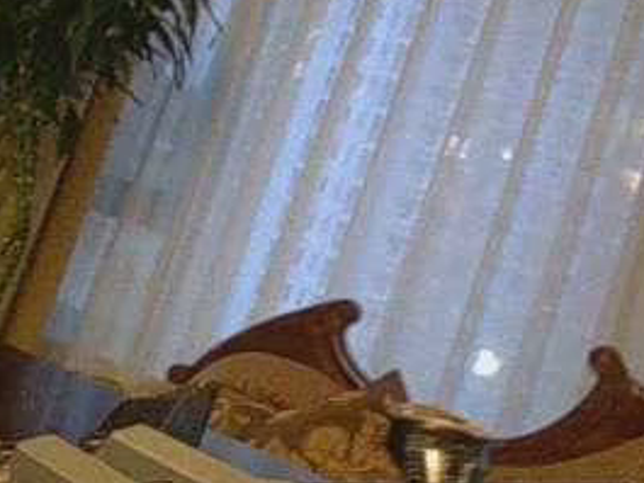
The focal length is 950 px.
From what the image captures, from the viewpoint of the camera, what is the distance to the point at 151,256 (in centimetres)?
298.3

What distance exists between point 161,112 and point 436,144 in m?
0.915

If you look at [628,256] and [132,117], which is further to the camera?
[132,117]

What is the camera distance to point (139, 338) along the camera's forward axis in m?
2.951

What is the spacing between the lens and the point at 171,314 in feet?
9.600

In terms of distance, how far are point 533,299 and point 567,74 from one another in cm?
63.5

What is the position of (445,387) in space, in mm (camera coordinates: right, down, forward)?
(339, 394, 2587)

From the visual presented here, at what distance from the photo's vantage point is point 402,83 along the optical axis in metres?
2.759

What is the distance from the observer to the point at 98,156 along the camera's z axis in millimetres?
3041

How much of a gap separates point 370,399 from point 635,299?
103.0 centimetres

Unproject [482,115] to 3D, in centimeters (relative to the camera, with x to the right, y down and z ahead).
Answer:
(45.7, -35.9, 265.7)

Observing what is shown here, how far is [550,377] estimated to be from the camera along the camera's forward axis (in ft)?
8.193

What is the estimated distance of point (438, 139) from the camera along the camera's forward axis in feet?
8.843

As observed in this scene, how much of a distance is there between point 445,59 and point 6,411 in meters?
2.249

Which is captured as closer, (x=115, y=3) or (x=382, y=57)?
(x=115, y=3)

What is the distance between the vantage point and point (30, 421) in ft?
2.097

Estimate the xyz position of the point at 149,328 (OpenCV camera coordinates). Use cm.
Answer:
(-51.6, 26.2, 294.6)

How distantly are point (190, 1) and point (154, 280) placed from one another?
35.85 inches

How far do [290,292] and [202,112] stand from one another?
0.650m

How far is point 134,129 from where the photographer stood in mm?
3073
